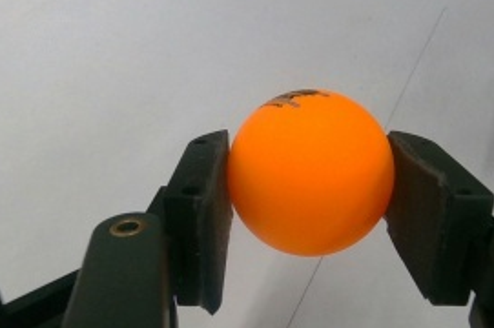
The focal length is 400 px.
What's the grasp width for the orange ball? Answer in a sentence. The real-world width of the orange ball is close to 1.4 inches.
From this vantage point, how far off is the orange ball? Answer in a sentence. From the viewpoint of this photo, the orange ball is 2.9 inches away.
